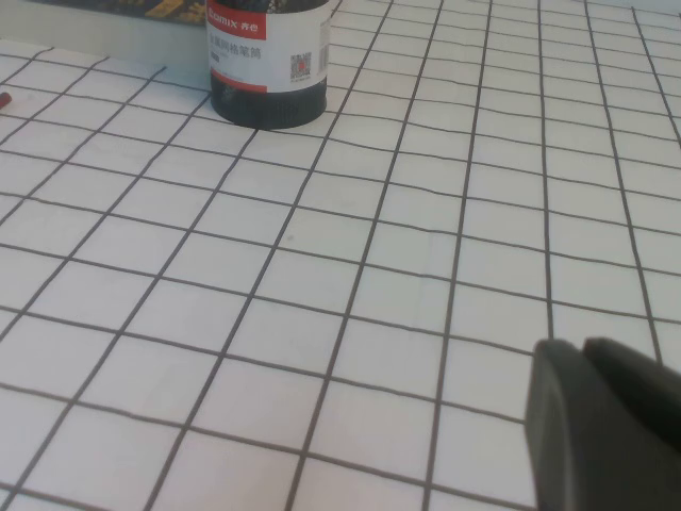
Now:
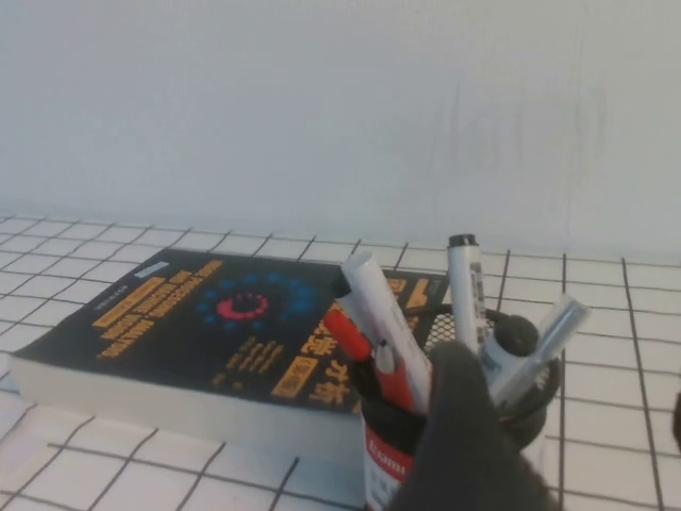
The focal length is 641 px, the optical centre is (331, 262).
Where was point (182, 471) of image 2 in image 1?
[75, 66]
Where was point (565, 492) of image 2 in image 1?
[352, 90]
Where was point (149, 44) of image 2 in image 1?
out of view
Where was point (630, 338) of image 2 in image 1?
[433, 21]
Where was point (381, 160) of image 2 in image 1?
out of view
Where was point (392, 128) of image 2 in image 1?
out of view
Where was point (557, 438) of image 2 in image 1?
[357, 66]
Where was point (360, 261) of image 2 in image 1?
out of view
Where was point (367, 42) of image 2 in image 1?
out of view
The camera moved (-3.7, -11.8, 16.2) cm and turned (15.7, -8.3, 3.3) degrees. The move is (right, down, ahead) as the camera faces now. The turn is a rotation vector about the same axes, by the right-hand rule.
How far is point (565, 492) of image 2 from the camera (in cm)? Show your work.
Match in image 1: (352, 90)
Lens distortion: small
Corrected for the turn = (352, 90) rotated by (-15.7, 8.3, -3.3) degrees = (439, 265)
Parallax in y = 265 - 492 = -227 px
Pixels from centre = 265 - 262 = 3 px
Depth = (focal length * move down - pixels from centre * move ahead) / parallax = (641 * (-11.8) - 3 * 16.2) / (-227) = (-7563.8 - 48.6) / (-227) = -7612.4 / (-227) = 33.5 cm
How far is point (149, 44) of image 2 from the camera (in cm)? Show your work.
Match in image 1: out of view, so can't triangulate
Depth ≈ 61.2 cm
